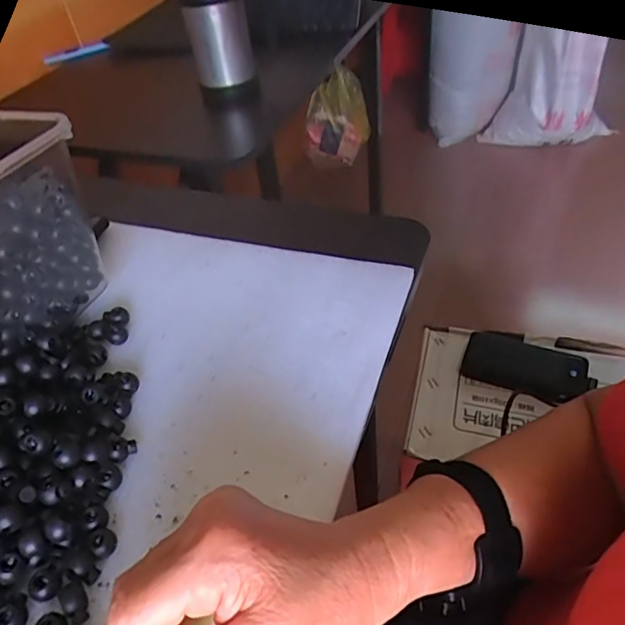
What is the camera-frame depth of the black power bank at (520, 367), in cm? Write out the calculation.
Edge pixels: (466, 347), (595, 388)
Physical span across the line of sight ≈ 18.8 cm
Span in the image = √((595 - 466)² + (388 - 347)²) = 135 px
Focal length ≈ 530 px
Depth = focal length · physical span / span in the image = 530 · 18.8 / 135 = 73.8 cm
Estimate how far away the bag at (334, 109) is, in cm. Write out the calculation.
Edge pixels: (339, 64), (346, 165)
Physical span across the line of sight ≈ 23.9 cm
Span in the image = √((346 - 339)² + (165 - 64)²) = 101 px
Depth = focal length · physical span / span in the image = 530 · 23.9 / 101 = 125.4 cm
